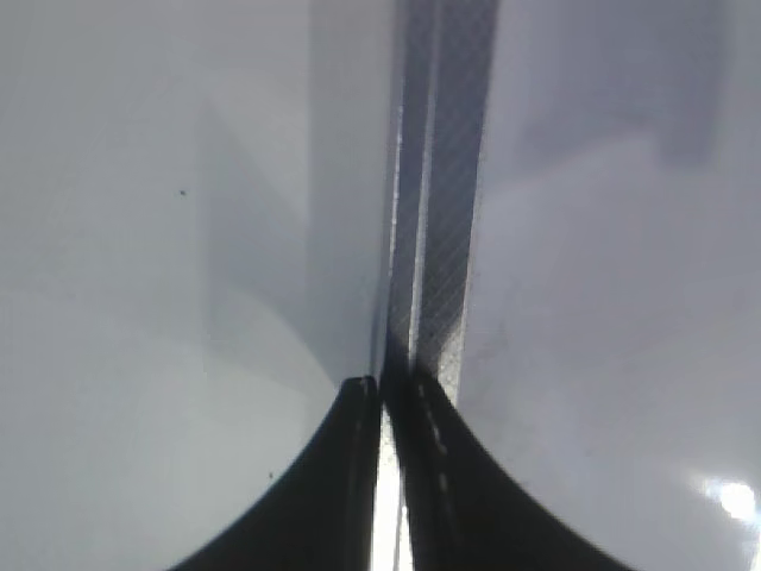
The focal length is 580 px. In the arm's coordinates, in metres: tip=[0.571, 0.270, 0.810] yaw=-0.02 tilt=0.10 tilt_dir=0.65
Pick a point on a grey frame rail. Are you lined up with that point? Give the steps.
Grey frame rail: pixel (444, 177)
Where the gripper would land: (387, 398)
Gap right in the picture ≈ 0.011 m
Gap up in the picture ≈ 0.050 m
Picture right, in the arm's axes = (cos(yaw), sin(yaw)) = (cos(-0.02), sin(-0.02)) = (1.000, -0.020)
Picture up, in the arm's axes = (-sin(yaw), cos(yaw)) = (0.020, 1.000)
Move = gap right × picture right + gap up × picture up = 0.011 × (1.000, -0.020) + 0.050 × (0.020, 1.000) = (0.012, 0.050) m
Target = tip + move = (0.571, 0.270) + (0.012, 0.050) = (0.583, 0.320) m
Distance to move = √(0.012² + 0.050²) = 0.051 m
Lined up (within 0.02 m)? 0.051 ≥ 0.02, so no
